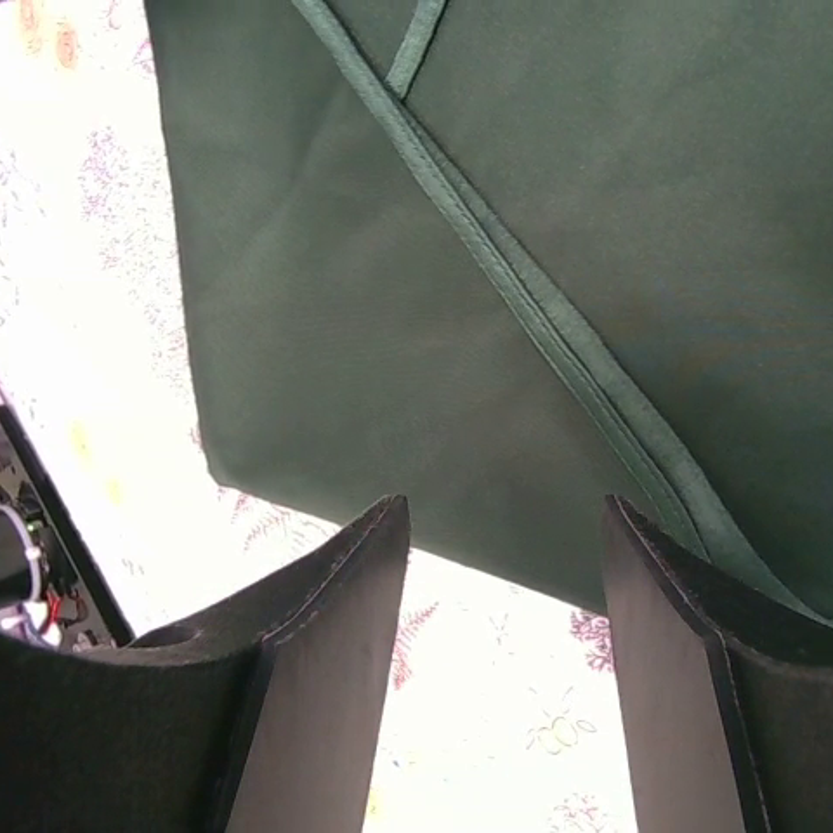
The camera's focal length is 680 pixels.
- I need the distance from the fingertips to the cloth @ (502,738). (in metres) Tell me briefly.
- Looks like 0.12 m.
